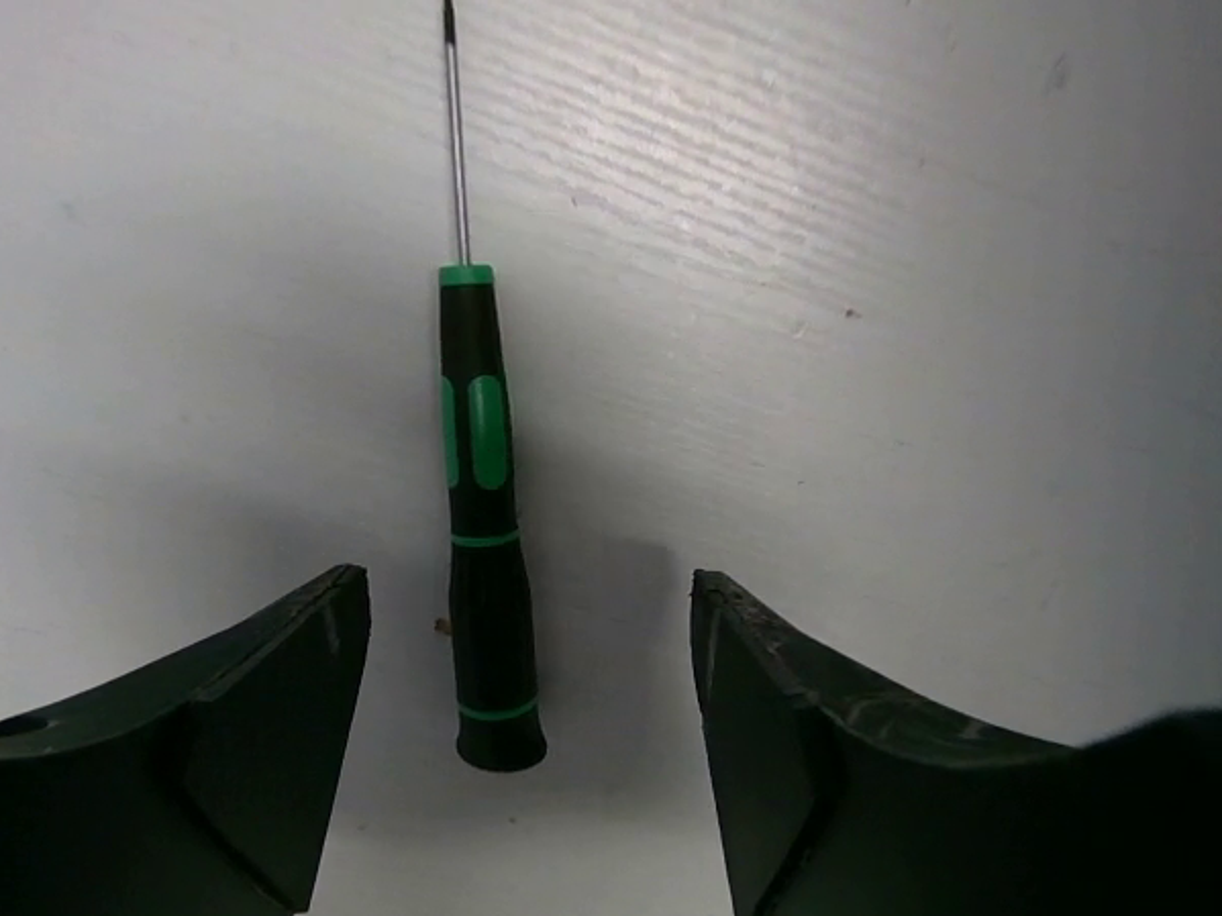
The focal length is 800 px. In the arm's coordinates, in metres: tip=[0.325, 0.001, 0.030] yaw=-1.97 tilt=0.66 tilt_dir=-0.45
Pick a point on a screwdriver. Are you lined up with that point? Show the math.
Screwdriver: pixel (482, 513)
Spot straight below the gripper: (525, 578)
Error right in the picture ≈ -0.008 m
Error up in the picture ≈ 0.014 m
Picture right, in the arm's axes = (cos(yaw), sin(yaw)) = (cos(-1.97), sin(-1.97)) = (-0.389, -0.921)
Picture up, in the arm's axes = (-sin(yaw), cos(yaw)) = (0.921, -0.389)
Move = error right · picture right + error up · picture up = -0.008 · (-0.389, -0.921) + 0.014 · (0.921, -0.389) = (0.016, 0.002) m
Target = tip + move = (0.325, 0.001) + (0.016, 0.002) = (0.341, 0.003) m
Distance to move = √(0.016² + 0.002²) = 0.016 m
Lined up (within 0.02 m)? 0.016 < 0.02, so yes
